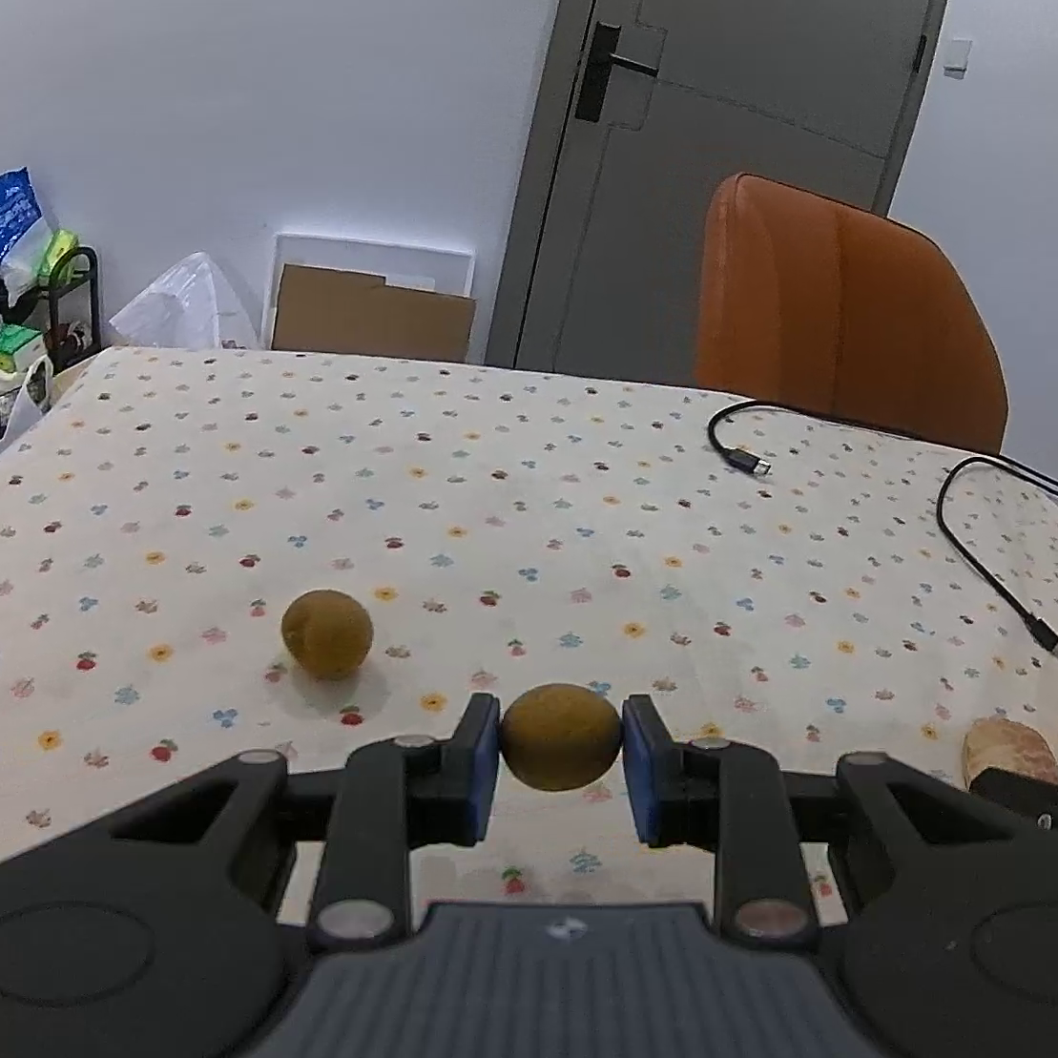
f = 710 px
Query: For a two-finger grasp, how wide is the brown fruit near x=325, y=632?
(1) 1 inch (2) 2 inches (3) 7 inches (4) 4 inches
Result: (1)
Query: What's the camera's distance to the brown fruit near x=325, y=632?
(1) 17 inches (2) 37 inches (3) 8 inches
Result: (3)
